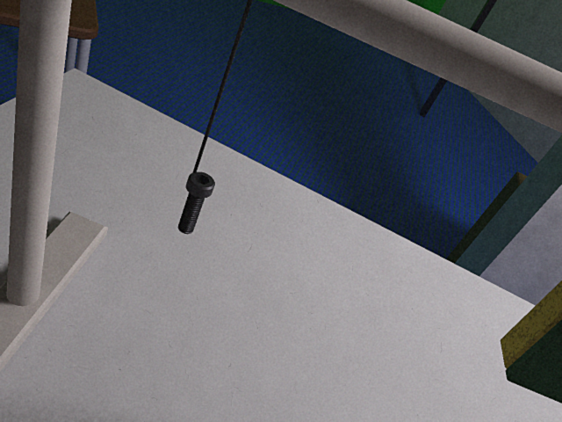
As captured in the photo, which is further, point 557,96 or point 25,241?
point 25,241

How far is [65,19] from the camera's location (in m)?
0.207

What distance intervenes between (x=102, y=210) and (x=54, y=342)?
12.2cm

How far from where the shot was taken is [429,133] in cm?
272.1

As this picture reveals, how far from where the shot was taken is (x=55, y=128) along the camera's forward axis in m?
0.241

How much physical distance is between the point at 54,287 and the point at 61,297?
13mm

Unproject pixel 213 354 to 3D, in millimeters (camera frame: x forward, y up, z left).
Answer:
(348, -95, 45)

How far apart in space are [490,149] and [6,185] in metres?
2.812

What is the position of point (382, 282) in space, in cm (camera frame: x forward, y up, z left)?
(46.2, -6.3, -9.0)

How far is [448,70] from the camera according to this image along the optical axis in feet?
0.592

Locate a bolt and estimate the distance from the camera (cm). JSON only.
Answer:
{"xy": [195, 200], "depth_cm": 23.9}

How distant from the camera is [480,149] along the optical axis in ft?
9.203

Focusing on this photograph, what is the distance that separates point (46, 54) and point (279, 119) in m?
2.085

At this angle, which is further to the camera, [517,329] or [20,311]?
[20,311]

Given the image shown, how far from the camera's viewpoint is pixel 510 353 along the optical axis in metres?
0.244

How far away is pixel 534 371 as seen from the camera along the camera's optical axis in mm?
232

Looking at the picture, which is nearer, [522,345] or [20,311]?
[522,345]

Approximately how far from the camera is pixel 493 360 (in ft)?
1.440
